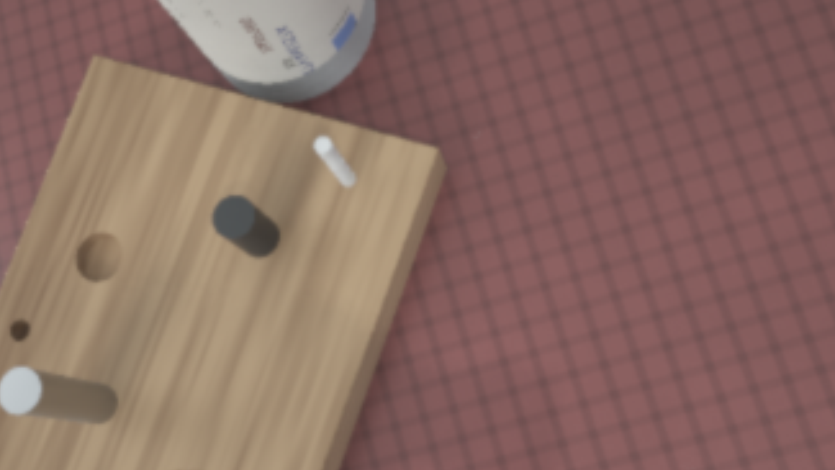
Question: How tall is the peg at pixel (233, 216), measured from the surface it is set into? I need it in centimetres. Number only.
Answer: 2

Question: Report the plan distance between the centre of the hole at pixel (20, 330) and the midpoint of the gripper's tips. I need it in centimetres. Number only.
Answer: 14

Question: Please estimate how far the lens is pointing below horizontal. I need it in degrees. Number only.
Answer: 72

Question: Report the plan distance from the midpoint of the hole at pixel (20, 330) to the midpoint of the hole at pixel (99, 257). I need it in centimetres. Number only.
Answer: 3

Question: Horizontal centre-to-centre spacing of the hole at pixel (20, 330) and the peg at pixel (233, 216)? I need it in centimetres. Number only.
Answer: 8

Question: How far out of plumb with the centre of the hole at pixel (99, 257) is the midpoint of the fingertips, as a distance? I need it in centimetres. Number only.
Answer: 13

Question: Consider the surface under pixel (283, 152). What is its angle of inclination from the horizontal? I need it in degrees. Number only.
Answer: 0

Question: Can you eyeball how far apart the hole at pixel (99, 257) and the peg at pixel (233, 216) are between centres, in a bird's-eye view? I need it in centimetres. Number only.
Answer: 5

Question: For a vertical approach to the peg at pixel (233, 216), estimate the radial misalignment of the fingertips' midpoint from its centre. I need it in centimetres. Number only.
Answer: 10

